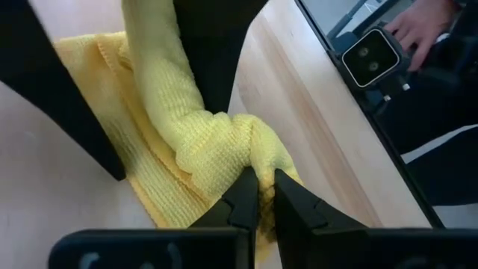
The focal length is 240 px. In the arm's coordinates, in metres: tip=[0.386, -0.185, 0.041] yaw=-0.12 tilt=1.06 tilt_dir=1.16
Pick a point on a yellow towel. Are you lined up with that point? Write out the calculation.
Yellow towel: at (216, 149)
Going straight down, the gripper lands at: (263, 178)
Error right in the picture: about -0.025 m
Error up in the picture: about 0.007 m
Picture right, in the arm's axes = (cos(yaw), sin(yaw)) = (cos(-0.12), sin(-0.12)) = (0.993, -0.120)
Picture up, in the arm's axes = (-sin(yaw), cos(yaw)) = (0.120, 0.993)
Move = error right * picture right + error up * picture up = -0.025 * (0.993, -0.120) + 0.007 * (0.120, 0.993) = (-0.024, 0.010) m
New position = tip + move = (0.386, -0.185) + (-0.024, 0.010) = (0.362, -0.175) m
Distance to move = sqrt((-0.024)^2 + 0.010^2) = 0.026 m
Lined up (within 0.02 m)? 0.026 >= 0.02, so no
